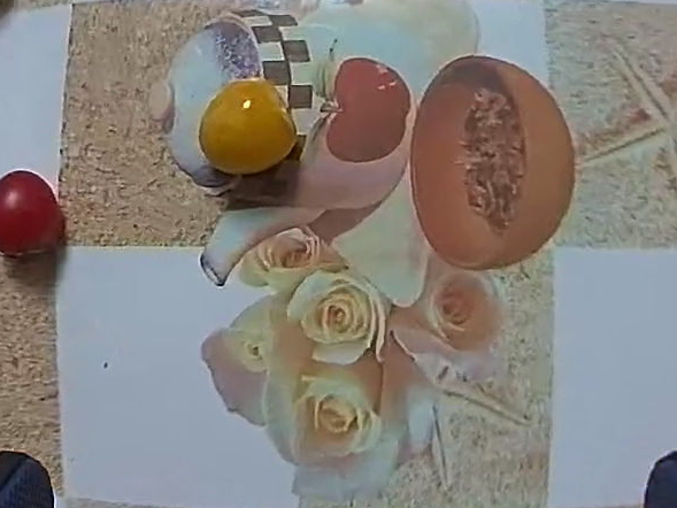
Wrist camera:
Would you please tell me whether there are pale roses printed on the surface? Yes, pale roses are printed on the surface.
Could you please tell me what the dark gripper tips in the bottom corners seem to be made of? Rubber or plastic
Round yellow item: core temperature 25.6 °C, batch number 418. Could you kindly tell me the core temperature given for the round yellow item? 25.6 °C
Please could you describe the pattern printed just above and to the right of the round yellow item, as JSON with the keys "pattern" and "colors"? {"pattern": "checkered", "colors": ["dark brown", "off-white"]}
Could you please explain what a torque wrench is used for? A torque wrench is used to tighten a bolt or nut to a specific torque.
